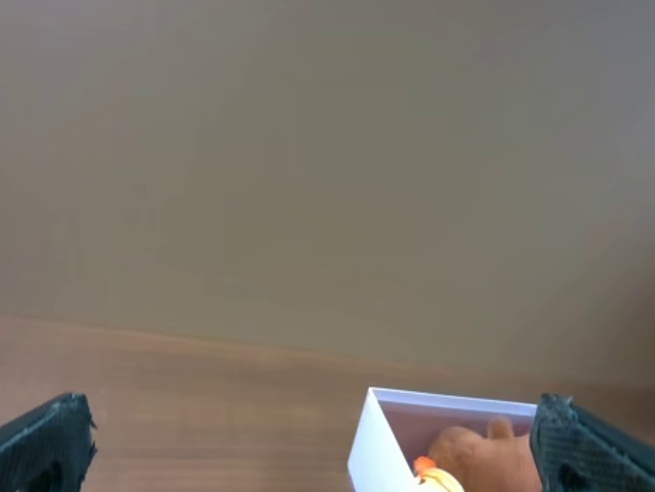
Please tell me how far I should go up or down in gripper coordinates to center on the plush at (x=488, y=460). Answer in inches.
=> Down by 11 inches
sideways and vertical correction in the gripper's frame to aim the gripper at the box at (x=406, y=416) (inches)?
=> Right by 4 inches, then down by 11 inches
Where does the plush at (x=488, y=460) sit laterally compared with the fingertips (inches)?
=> Right by 6 inches
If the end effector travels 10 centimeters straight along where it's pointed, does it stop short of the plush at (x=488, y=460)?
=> Yes
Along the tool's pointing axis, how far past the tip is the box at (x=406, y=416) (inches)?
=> 10 inches
